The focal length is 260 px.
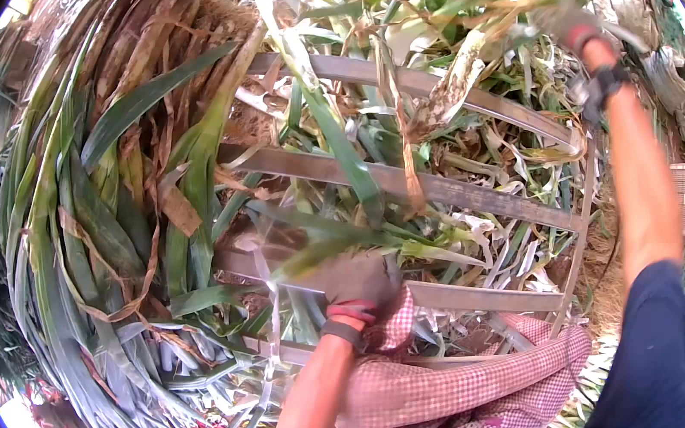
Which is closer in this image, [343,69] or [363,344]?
[363,344]

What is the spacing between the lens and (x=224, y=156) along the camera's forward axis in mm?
375

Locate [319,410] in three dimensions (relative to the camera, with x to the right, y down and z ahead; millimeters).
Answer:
(-29, 225, 240)

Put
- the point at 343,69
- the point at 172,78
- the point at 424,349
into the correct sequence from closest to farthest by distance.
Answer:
1. the point at 172,78
2. the point at 343,69
3. the point at 424,349

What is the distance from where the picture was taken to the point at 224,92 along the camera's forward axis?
1.055 feet

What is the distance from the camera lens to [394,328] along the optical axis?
366 mm

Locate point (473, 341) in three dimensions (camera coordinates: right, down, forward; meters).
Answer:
(0.420, 0.415, 0.704)

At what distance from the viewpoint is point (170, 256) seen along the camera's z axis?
0.268 m

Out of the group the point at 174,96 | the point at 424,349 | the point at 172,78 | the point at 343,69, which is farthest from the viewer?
the point at 424,349

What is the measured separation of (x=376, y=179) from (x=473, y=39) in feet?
1.001

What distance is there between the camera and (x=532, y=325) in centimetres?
51.0

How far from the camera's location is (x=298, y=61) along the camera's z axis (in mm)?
358

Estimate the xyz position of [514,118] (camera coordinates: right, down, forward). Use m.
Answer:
(0.306, -0.172, 0.374)

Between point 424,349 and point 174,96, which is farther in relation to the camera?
point 424,349

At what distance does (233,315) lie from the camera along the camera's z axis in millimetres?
335

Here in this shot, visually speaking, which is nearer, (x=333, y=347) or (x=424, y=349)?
(x=333, y=347)

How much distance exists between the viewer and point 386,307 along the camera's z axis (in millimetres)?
376

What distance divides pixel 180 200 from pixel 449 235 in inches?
21.91

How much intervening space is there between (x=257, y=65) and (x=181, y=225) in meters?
0.284

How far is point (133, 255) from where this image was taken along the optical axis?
9.23 inches

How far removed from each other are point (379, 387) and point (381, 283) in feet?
0.485

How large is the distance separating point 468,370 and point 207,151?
0.488 m

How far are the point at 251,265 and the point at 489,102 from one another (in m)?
0.482
